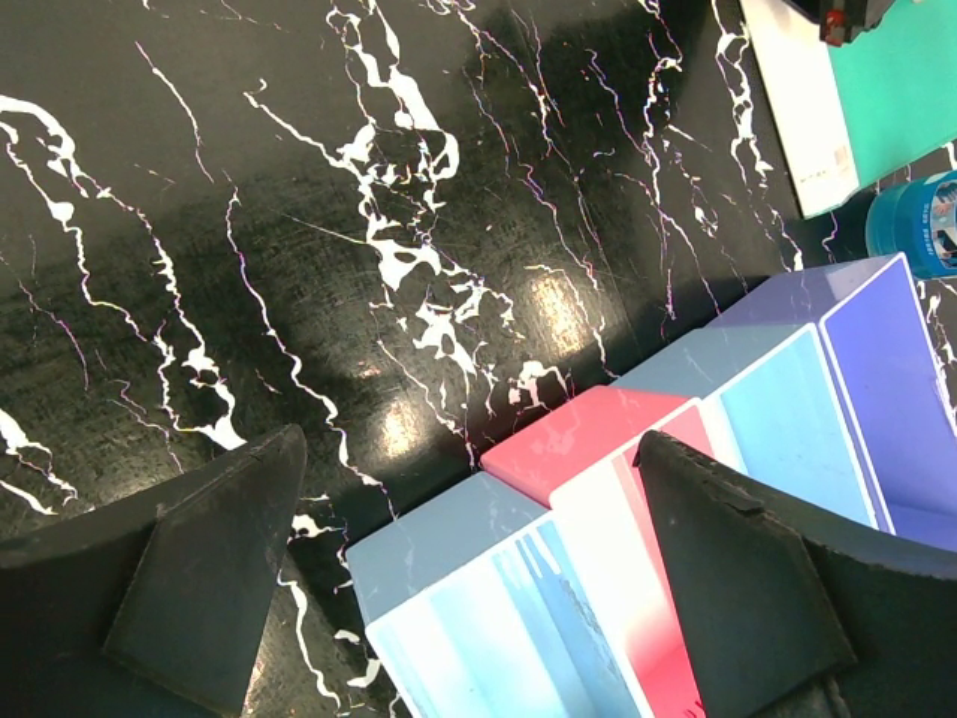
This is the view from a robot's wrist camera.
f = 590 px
Q1. Is the bottle on the left or right of the gripper as seen in the photo?
A1. right

Q2. In a straight line, how far is the purple bin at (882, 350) from the fingertips? Use mm. Digits only.
A2. 270

Q3. How much reach is still needed along the approach axis to get level with the bottle? Use mm. Digits only.
A3. 213

